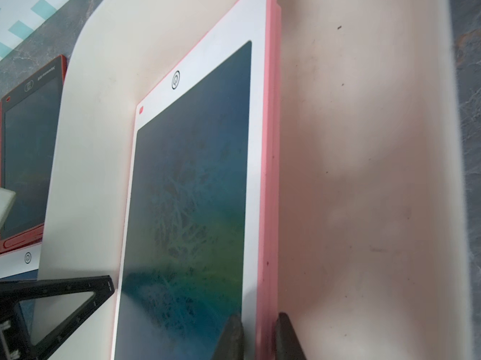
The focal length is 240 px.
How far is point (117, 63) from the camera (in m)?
0.196
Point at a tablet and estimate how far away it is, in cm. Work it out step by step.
Location: (32, 101)
Opposite edges: (10, 249), (35, 73)
Size in pixels = sqrt((35 - 10)^2 + (249 - 73)^2) = 178 px
True size: about 23.3 cm
Distance from the camera = focal length * true size / size in pixels = 240 * 23.3 / 178 = 31.4 cm
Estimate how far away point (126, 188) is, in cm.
22.4
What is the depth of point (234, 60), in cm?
12.9
